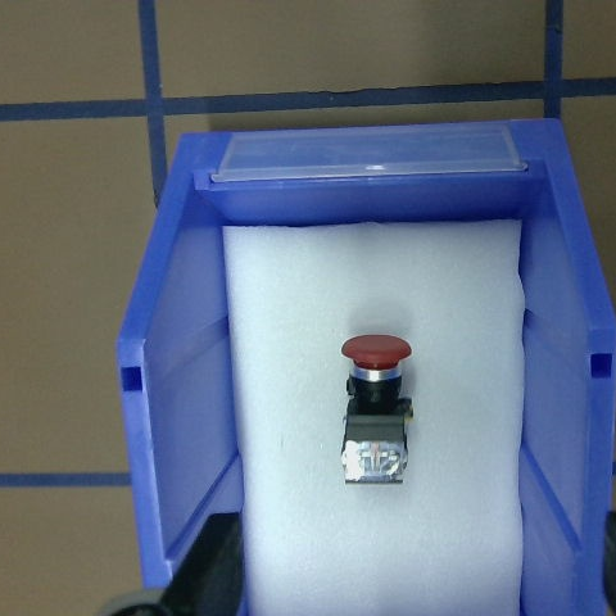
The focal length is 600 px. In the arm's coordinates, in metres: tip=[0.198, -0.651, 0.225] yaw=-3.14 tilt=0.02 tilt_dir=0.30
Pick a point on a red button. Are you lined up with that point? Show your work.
Red button: at (374, 352)
Spot straight below the gripper: (412, 368)
Offset right in the picture ≈ -0.021 m
Offset up in the picture ≈ 0.017 m
Picture right, in the arm's axes = (cos(yaw), sin(yaw)) = (cos(-3.14), sin(-3.14)) = (-1.000, -0.002)
Picture up, in the arm's axes = (-sin(yaw), cos(yaw)) = (0.002, -1.000)
Move = offset right · picture right + offset up · picture up = -0.021 · (-1.000, -0.002) + 0.017 · (0.002, -1.000) = (0.021, -0.017) m
Goal = tip + move = (0.198, -0.651) + (0.021, -0.017) = (0.219, -0.668) m
Length of the move = √(0.021² + (-0.017)²) = 0.027 m
Lined up (within 0.02 m)? 0.027 ≥ 0.02, so no
